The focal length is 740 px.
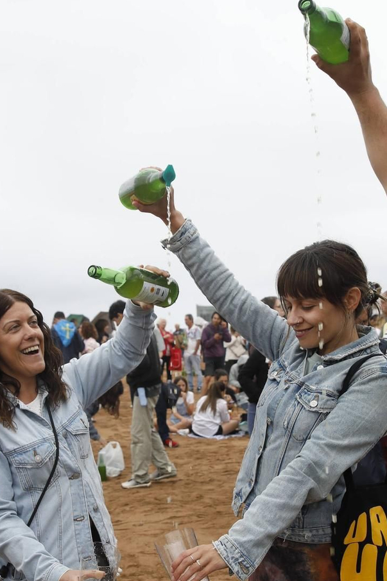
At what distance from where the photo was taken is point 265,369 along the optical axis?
21.0 ft

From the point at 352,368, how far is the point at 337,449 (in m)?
0.30

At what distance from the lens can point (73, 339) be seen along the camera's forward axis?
11.7 m

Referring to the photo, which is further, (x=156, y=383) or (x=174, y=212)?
(x=156, y=383)

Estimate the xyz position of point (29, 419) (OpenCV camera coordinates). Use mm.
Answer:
(-643, 509, 2836)

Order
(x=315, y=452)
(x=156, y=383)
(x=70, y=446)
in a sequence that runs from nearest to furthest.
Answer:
(x=315, y=452) < (x=70, y=446) < (x=156, y=383)

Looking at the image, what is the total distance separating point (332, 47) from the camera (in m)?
2.66

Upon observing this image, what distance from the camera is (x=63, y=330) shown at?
1195 centimetres

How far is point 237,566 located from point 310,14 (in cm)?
181

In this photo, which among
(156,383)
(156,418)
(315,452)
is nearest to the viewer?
(315,452)

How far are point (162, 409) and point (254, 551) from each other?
10.5 meters

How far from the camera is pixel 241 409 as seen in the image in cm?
1818

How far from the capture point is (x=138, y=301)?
3.21 m

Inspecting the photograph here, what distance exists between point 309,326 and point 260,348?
54 cm

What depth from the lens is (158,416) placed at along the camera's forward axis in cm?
1287

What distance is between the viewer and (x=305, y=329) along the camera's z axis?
2.65 m

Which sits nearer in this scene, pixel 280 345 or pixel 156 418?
pixel 280 345

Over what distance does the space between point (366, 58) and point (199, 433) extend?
1239cm

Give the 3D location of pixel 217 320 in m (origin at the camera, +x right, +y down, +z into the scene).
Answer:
(0.57, 0.75, 17.88)

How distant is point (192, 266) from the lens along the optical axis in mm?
3174

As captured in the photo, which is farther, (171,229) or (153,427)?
(153,427)

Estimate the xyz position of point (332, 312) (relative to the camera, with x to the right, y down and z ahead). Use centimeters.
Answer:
(49, 8, 262)

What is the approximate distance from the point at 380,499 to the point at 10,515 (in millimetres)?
1354
